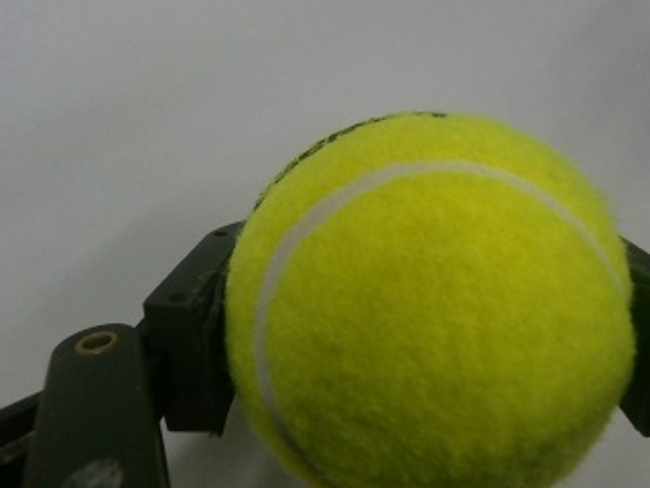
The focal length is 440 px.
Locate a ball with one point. x=429, y=306
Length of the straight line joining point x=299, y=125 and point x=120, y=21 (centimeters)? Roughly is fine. 7 cm
